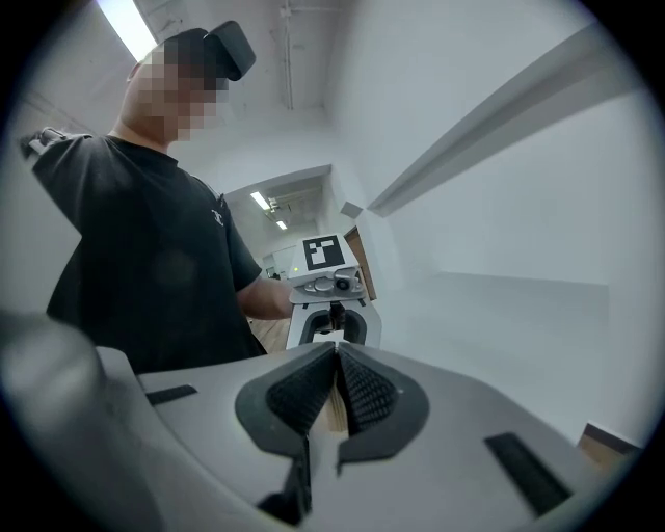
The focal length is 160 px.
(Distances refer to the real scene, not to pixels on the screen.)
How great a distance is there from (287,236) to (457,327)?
5.441 meters

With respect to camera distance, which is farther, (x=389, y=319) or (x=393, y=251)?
(x=393, y=251)

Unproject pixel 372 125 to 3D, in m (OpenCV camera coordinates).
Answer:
(0.304, -1.166, 1.000)

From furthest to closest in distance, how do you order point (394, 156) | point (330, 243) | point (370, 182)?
point (370, 182) → point (394, 156) → point (330, 243)

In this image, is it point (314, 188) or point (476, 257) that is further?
point (314, 188)

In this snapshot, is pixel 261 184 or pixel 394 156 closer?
pixel 394 156

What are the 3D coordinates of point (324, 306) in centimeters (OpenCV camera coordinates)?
(-1.4, 4.9, 20.0)

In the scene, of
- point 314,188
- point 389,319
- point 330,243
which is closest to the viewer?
point 330,243

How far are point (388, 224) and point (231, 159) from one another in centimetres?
207.2

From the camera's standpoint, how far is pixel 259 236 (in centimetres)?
509.5

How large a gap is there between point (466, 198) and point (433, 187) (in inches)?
10.45

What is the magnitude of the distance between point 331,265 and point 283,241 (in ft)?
17.868

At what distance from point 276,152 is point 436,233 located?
1.959 meters

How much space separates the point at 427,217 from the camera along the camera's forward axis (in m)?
1.068

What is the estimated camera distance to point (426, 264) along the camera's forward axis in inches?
49.23

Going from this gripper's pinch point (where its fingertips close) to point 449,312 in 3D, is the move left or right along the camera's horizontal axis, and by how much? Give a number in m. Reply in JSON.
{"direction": "right", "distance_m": 0.478}

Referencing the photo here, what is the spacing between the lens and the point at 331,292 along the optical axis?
203 mm

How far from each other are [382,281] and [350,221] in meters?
1.251

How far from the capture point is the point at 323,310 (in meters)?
0.196

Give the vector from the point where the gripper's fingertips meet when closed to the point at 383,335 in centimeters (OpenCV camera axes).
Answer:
(20.2, 21.5, 47.8)

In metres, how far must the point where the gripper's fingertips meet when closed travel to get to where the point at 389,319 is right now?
0.671

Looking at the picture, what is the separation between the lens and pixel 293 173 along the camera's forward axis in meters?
1.672

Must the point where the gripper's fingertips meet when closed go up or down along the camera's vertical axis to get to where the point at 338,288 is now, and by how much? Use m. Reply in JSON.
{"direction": "up", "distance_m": 0.027}

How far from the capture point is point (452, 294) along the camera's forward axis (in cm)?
68.1

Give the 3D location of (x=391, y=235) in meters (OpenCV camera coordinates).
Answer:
(0.629, -0.367, 1.687)

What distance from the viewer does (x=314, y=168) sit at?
172.9cm

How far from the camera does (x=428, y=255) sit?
1.186 m
